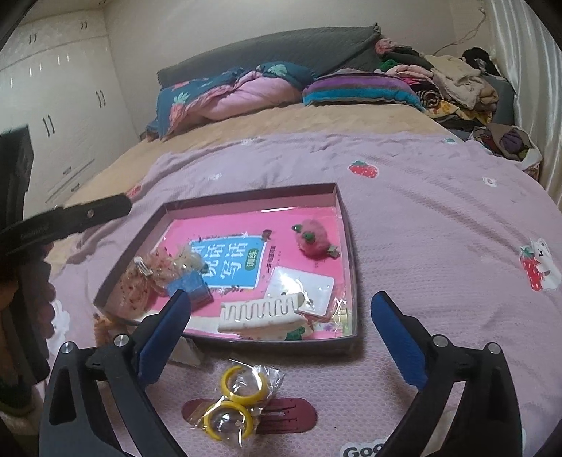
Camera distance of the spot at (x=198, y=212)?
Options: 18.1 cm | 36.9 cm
36.9 cm

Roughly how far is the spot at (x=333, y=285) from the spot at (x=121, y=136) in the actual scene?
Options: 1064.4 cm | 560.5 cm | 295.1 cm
295.1 cm

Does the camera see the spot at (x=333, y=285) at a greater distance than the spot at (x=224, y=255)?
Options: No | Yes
No

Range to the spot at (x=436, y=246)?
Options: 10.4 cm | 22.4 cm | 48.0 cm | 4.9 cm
22.4 cm

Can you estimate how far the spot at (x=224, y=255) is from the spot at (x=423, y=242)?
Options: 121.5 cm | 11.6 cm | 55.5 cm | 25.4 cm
25.4 cm

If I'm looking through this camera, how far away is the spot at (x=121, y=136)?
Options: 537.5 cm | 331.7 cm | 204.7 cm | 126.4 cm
204.7 cm

